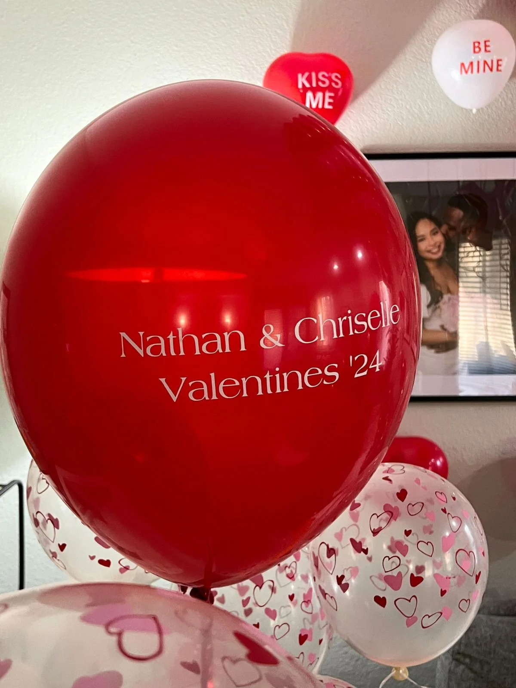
[request] How far is the clear balloon with heart print at column 402, row 567 from the point at column 48, row 92? [m]
[reply] approx 1.358 meters
[request] distance from the point at column 173, row 160 to the point at column 337, row 256? [m]
[reply] approx 0.212 meters
[request] Which has more distance from the camera: the point at column 48, row 92 or the clear balloon with heart print at column 402, row 567?
[reply] Probably the point at column 48, row 92.
[request] Range to the point at column 207, row 444? [m]
[reply] I'd estimate 1.048 meters.
[request] For this image, determine the depth of the point at column 337, row 256. [m]
[reply] Looks like 1.051 meters.
[request] does the camera sit more than 0.8 meters from the point at column 173, row 160
(yes/no)
[reply] yes
